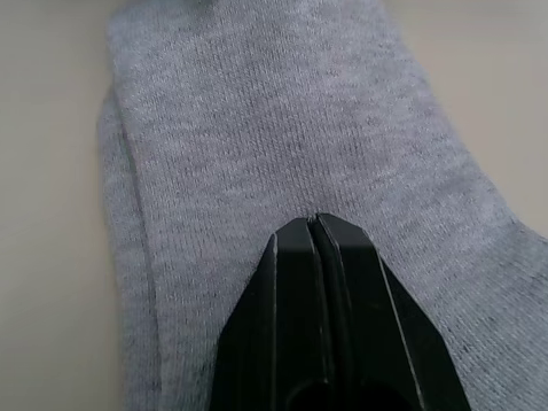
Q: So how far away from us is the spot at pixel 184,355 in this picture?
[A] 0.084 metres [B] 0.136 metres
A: [A]
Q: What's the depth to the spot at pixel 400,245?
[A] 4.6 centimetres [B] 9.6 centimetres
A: [B]
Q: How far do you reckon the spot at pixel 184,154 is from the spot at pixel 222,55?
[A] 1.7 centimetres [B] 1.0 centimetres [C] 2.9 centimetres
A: [C]
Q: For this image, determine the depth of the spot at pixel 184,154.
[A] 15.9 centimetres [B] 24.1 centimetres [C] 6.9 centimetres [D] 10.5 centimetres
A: [D]
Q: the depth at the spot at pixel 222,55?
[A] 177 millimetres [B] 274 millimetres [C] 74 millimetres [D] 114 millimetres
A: [D]
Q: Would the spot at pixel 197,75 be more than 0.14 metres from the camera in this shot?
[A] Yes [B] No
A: [B]
